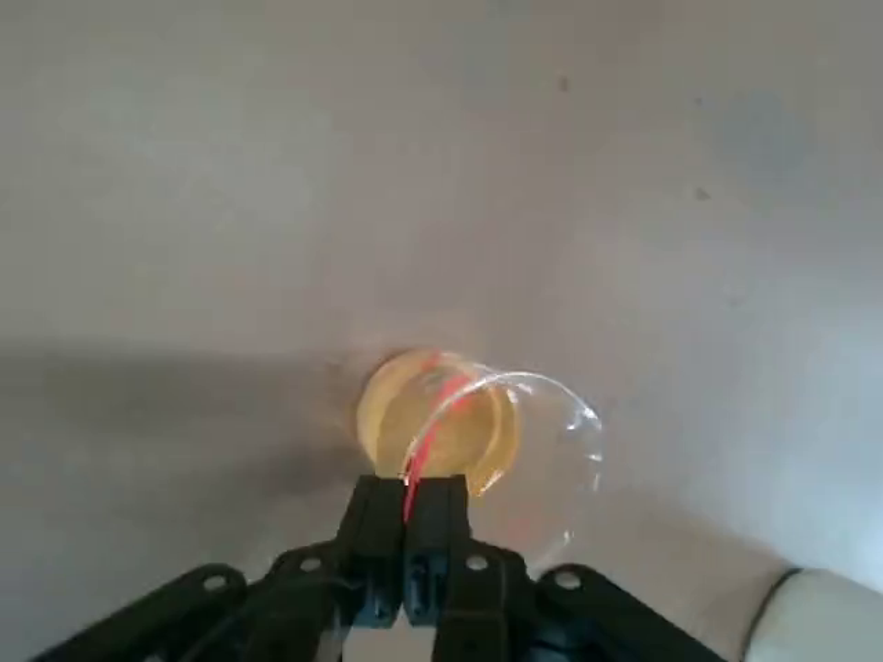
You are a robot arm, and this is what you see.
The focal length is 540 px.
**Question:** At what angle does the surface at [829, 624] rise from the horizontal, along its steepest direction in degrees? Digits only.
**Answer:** 89

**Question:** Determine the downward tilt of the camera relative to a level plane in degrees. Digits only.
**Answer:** 64

